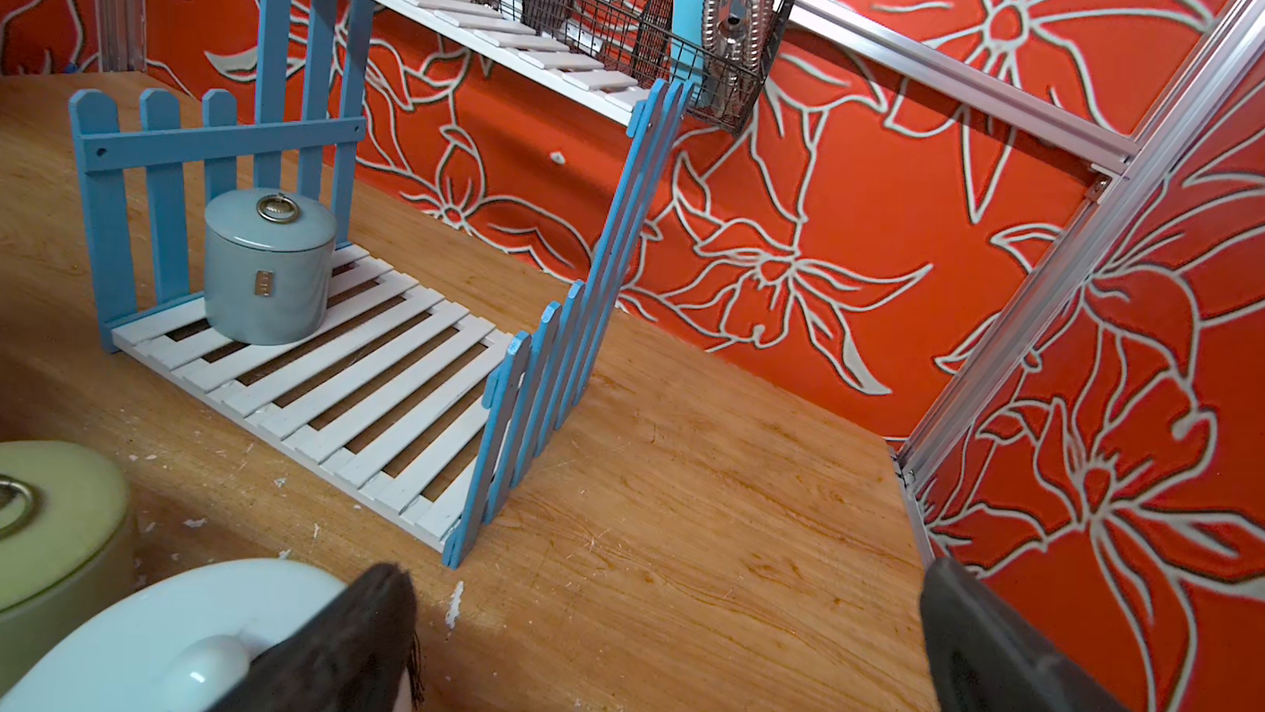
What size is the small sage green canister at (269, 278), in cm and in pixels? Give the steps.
Actual span ≈ 11.0 cm
Edge pixels: (268, 344), (271, 188)
Apparent span = √((271 - 268)² + (344 - 188)²) = 156 px
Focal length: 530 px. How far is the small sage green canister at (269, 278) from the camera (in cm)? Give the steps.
Distance from the camera = focal length · actual span / apparent span = 530 · 11.0 / 156 = 37.4 cm
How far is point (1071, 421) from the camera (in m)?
0.507
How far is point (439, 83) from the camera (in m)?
0.685
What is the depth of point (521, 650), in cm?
32.0
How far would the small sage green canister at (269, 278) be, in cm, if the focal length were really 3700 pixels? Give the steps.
Distance from the camera = focal length · actual span / apparent span = 3700 · 11.0 / 156 = 260.9 cm
